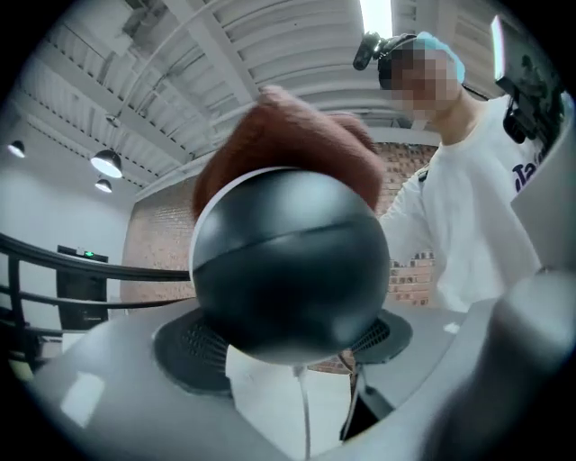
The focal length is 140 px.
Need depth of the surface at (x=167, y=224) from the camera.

1951 millimeters

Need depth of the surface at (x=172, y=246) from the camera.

1754 millimeters

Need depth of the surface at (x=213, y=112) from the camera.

1415 millimeters

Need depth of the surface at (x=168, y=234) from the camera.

1870 millimeters

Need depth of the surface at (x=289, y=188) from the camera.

56 millimeters

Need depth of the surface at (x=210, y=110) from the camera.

1361 millimeters

